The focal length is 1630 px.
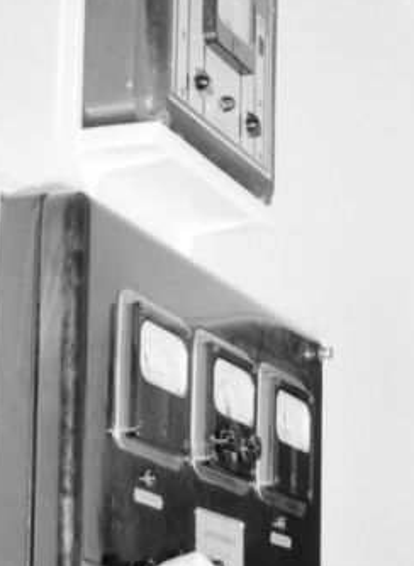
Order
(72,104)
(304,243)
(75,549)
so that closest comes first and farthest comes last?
(75,549)
(72,104)
(304,243)

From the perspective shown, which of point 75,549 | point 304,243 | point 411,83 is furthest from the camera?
point 411,83

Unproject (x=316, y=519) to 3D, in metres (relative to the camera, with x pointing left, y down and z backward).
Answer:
(-0.16, 0.34, -2.35)

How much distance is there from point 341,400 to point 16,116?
1.10m

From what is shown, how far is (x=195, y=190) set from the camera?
213 cm

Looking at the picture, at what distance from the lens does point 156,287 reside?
1935mm

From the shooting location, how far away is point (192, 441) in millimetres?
1966

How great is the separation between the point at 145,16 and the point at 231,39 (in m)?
0.19

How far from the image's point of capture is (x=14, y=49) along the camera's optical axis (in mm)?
1933

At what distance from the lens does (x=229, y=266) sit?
2.46 m

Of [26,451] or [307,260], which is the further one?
[307,260]

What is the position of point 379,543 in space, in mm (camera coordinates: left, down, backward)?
(-317, 478, -2960)

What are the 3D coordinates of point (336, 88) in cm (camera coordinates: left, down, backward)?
(-23, -34, -295)

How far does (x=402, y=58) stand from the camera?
330cm

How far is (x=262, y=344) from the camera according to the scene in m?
2.21

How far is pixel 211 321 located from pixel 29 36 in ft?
1.35

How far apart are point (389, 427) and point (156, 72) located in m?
1.26

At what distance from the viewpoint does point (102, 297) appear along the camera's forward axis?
181 cm

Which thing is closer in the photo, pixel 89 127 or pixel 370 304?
pixel 89 127

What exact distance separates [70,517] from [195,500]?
291 millimetres

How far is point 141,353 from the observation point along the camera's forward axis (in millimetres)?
1851

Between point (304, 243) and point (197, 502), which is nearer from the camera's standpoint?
point (197, 502)

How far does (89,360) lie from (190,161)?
0.38 m
